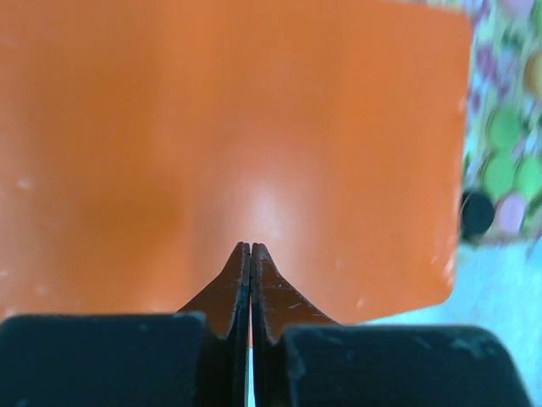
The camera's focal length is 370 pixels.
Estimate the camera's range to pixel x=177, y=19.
approximately 0.180m
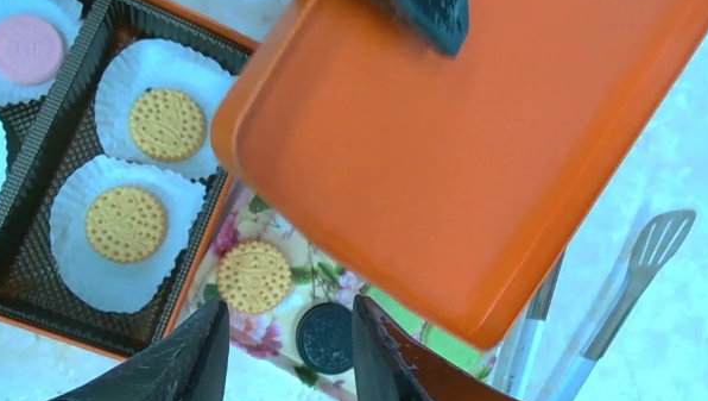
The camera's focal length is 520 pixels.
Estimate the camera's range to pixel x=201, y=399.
approximately 0.100m
